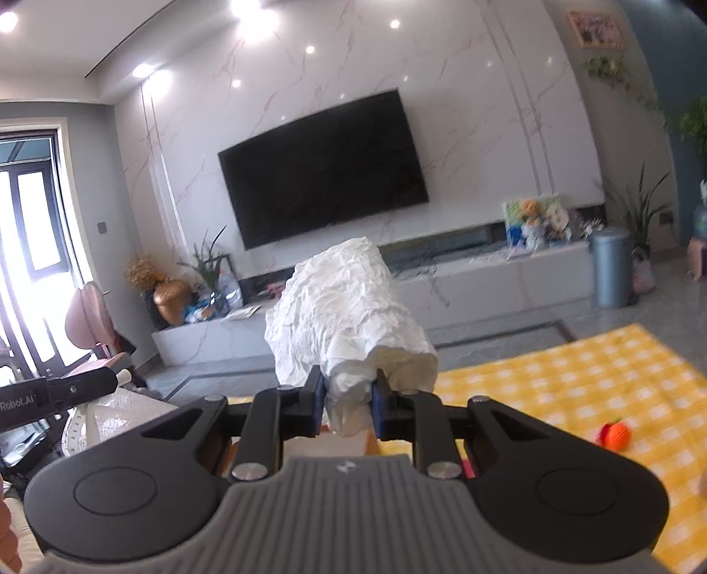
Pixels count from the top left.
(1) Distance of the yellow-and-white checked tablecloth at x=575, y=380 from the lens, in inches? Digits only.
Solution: 18.8
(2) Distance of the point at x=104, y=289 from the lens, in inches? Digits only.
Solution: 77.7
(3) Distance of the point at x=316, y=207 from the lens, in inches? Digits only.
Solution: 70.9
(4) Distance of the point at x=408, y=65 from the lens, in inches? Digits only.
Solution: 59.2
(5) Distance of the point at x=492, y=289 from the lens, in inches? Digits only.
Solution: 62.8
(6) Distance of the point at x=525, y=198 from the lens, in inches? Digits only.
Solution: 64.1
